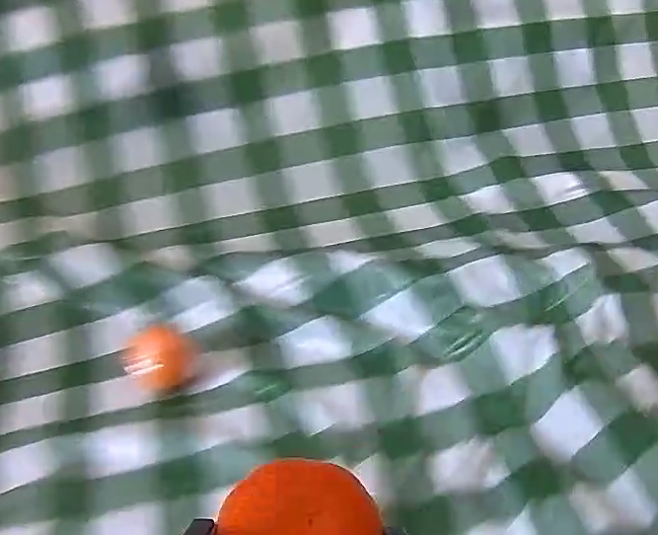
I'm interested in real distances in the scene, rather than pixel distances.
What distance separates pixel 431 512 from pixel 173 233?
0.954 ft

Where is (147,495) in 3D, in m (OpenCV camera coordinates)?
(-0.093, 0.114, 0.355)

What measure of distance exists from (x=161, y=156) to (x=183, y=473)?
275 mm

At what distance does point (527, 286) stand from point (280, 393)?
157 mm

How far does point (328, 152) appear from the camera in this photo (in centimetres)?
56.7

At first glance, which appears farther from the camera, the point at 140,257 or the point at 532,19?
the point at 532,19

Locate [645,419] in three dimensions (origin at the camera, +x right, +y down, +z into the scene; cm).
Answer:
(15.4, 6.9, 32.8)

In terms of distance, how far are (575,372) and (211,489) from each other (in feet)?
0.648

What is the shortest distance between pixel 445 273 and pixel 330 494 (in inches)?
12.80

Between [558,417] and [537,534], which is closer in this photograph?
[537,534]

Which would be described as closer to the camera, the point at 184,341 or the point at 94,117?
the point at 184,341

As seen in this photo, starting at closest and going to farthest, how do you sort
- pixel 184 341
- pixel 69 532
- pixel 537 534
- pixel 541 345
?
pixel 537 534, pixel 69 532, pixel 541 345, pixel 184 341

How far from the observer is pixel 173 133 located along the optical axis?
1.823 ft

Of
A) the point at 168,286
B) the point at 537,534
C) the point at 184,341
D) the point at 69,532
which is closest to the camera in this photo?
the point at 537,534

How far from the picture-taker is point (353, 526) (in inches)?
4.78

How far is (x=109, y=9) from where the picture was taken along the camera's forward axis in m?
0.533

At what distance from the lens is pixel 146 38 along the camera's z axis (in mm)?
541

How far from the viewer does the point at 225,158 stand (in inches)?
22.03

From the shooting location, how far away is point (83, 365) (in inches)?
18.17

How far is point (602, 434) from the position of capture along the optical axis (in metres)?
0.335

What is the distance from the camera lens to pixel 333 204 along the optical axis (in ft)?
1.807

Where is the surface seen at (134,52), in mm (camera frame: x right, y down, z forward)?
(-147, -169, 541)
